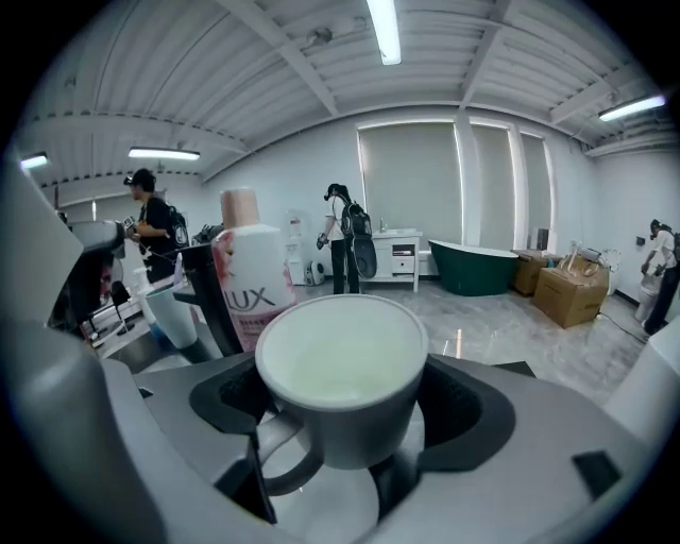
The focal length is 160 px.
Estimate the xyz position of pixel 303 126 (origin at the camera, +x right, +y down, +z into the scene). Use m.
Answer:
(-0.713, -2.646, 2.265)

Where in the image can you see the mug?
(342, 367)

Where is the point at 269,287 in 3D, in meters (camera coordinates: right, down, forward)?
(-0.061, 0.011, 0.126)

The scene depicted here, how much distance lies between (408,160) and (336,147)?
1.299 m

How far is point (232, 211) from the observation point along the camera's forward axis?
0.365 ft

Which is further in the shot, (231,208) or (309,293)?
(309,293)

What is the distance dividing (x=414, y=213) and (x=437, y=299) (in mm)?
1511

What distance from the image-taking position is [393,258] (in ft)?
7.337

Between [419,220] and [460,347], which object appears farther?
[419,220]

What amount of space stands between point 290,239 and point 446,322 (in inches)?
112.43

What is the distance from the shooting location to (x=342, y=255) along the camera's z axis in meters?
2.072

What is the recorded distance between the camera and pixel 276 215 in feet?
10.436

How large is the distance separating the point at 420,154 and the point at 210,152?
4.393 metres

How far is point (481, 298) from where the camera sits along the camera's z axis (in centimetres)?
184.4

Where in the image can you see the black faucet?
(218, 303)

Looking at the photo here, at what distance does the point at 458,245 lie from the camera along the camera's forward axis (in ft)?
7.240

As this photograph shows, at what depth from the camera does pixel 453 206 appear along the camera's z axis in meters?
2.345

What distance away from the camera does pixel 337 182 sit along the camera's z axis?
2.682 metres
